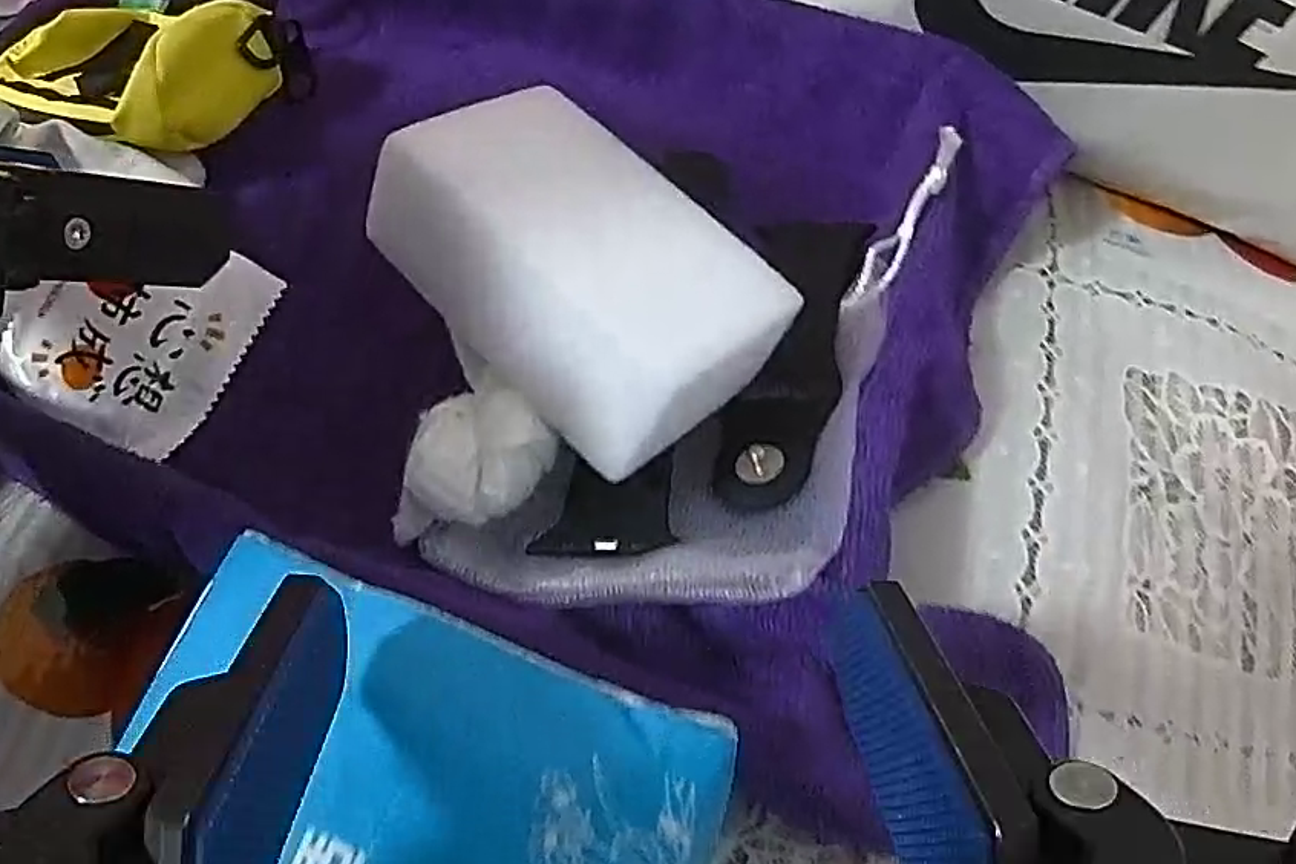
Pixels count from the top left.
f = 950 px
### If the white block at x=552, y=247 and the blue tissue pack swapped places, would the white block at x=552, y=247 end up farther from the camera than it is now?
No

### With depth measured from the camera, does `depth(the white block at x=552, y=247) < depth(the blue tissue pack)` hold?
No

